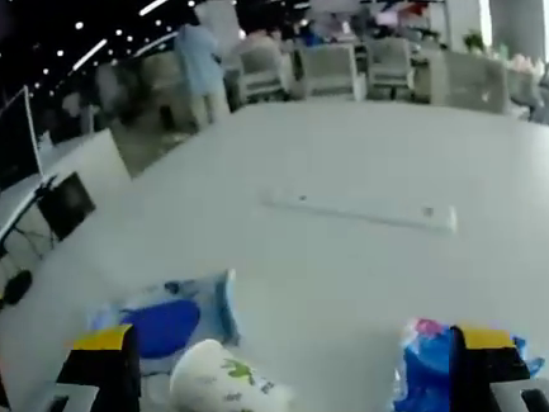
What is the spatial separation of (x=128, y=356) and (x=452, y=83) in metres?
1.881

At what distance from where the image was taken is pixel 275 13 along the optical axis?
2.827 metres

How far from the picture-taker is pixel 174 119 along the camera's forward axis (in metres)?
4.644

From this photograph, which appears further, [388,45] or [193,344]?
[388,45]

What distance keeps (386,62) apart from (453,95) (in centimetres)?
120.3

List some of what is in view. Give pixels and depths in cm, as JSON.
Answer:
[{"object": "thin white strip", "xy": [363, 211], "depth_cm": 37.3}]

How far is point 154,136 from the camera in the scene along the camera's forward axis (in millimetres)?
4302

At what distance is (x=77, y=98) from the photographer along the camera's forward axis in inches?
139.80

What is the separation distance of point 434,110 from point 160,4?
18.051 ft

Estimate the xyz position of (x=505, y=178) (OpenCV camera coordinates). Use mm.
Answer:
(414, -55, 354)

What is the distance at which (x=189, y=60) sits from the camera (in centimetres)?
217.9

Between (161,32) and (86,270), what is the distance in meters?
5.576

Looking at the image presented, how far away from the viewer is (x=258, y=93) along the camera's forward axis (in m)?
2.632

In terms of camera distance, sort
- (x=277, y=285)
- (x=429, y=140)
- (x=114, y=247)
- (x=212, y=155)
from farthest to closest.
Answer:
1. (x=212, y=155)
2. (x=429, y=140)
3. (x=114, y=247)
4. (x=277, y=285)

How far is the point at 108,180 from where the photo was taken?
1.785 m

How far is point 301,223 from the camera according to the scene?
38.0 cm

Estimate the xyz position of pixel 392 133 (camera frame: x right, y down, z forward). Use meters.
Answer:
(0.272, -0.171, 0.571)

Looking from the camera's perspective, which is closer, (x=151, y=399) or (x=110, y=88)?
(x=151, y=399)
